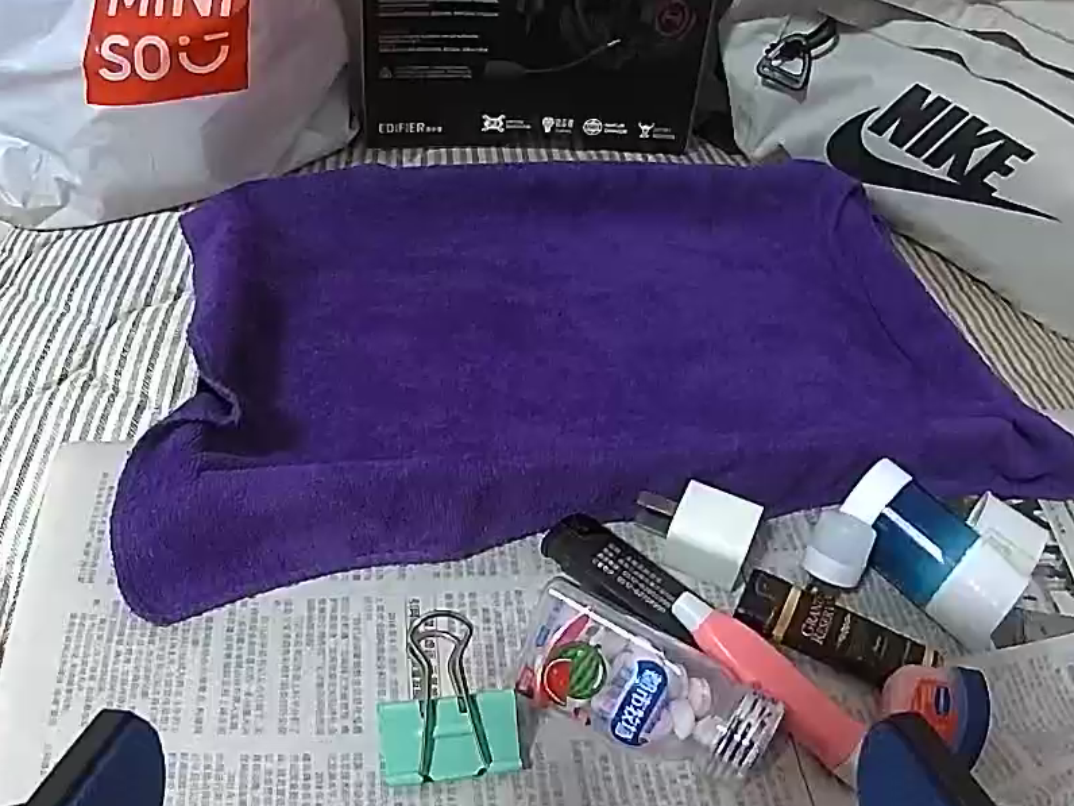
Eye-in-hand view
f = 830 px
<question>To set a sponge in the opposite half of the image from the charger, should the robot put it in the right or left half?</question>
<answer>Left.</answer>
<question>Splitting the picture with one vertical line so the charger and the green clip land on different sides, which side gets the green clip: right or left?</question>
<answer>Left.</answer>
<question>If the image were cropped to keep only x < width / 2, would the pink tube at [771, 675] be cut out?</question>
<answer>Yes.</answer>
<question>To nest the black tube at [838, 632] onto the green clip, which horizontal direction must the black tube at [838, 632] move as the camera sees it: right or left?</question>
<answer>Left.</answer>
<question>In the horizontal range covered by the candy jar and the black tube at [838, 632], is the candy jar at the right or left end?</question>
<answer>Left.</answer>
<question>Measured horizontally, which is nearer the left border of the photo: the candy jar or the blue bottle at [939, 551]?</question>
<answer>The candy jar.</answer>
